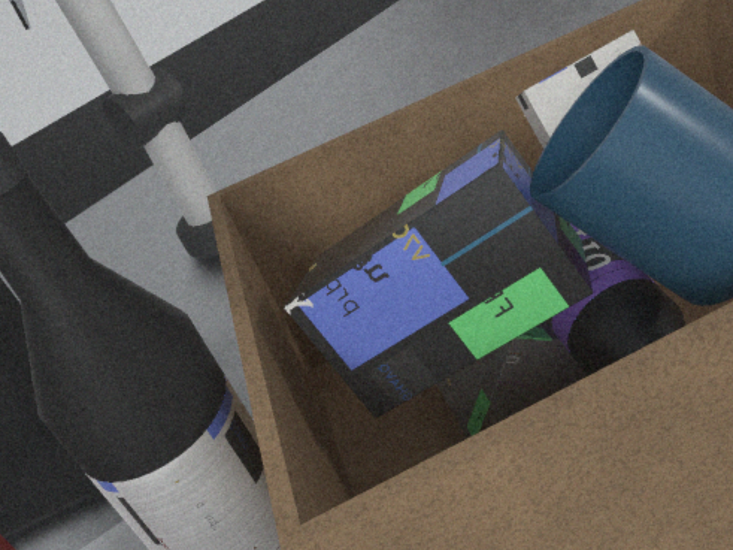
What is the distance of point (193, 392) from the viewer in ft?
1.116

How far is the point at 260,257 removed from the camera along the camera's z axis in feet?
1.739

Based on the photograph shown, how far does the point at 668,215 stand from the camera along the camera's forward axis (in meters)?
0.299

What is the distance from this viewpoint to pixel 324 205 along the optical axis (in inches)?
20.59

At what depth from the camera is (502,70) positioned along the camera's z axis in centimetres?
50.8

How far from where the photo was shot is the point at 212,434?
352mm

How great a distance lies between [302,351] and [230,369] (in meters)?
0.084

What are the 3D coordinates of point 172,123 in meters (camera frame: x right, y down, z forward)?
(-0.192, -0.151, 0.728)

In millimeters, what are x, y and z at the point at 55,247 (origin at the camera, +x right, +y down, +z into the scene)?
(-125, -12, 304)

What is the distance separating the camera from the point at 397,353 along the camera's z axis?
0.372 meters

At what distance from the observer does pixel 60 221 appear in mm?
309

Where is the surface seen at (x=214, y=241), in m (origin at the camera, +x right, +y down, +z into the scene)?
(-0.159, -0.037, 0.780)

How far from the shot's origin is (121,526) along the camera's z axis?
535mm
